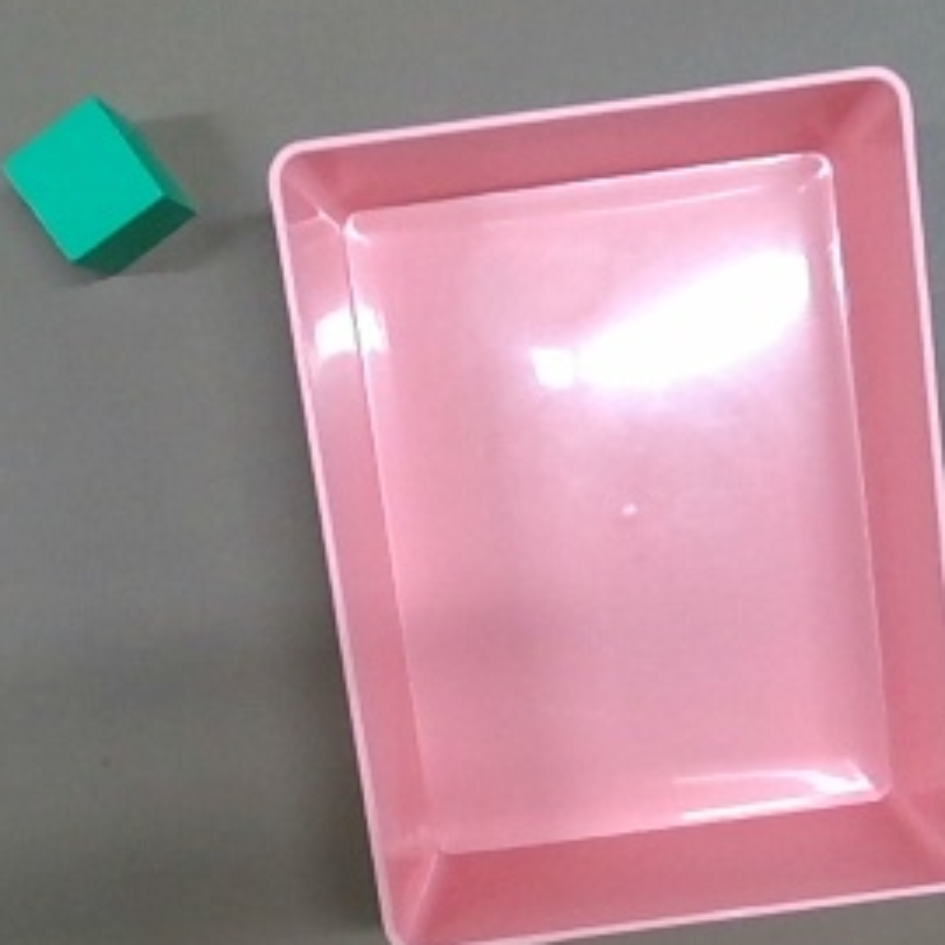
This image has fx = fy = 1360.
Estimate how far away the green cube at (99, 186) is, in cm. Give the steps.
Actual size ≈ 5.3 cm
Edge pixels: (47, 227), (150, 148)
Size in pixels = √((150 - 47)² + (227 - 148)²) = 130 px
Depth = focal length × actual size / size in pixels = 1360 × 5.3 / 130 = 55.4 cm
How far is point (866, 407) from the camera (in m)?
0.598
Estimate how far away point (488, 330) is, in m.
0.605
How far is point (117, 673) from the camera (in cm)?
62.9
